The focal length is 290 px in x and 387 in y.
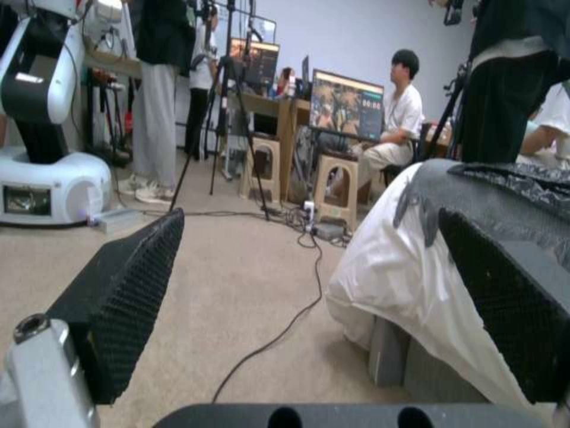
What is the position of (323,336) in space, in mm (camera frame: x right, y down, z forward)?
(133, 333, 1044)

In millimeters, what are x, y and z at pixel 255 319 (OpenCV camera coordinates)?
(-113, 286, 1044)

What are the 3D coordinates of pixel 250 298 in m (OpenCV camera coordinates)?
(-0.144, 0.254, 1.154)

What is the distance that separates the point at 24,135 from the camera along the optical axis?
1.35 metres

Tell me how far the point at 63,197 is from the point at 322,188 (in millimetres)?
1490

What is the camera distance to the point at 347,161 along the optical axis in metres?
2.09

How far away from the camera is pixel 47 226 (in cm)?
133.2

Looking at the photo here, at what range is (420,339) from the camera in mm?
742

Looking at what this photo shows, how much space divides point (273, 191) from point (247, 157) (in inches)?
11.97

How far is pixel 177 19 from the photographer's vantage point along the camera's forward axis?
171.8cm

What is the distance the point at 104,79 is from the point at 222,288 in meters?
2.27

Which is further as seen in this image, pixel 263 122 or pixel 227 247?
pixel 263 122

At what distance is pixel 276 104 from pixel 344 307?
2000 millimetres

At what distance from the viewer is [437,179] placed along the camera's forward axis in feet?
2.19

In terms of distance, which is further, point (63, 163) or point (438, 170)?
point (63, 163)

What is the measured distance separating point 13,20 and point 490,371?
2.04m

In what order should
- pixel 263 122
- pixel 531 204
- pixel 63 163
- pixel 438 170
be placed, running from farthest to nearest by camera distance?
pixel 263 122
pixel 63 163
pixel 438 170
pixel 531 204

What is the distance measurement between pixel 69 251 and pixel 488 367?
1433 millimetres

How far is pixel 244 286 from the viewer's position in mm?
1226

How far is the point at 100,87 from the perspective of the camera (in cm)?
257.9

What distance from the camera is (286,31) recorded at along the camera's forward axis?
152.80 inches

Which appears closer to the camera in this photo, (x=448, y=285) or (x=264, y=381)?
(x=448, y=285)

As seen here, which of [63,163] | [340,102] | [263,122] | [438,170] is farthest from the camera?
[263,122]
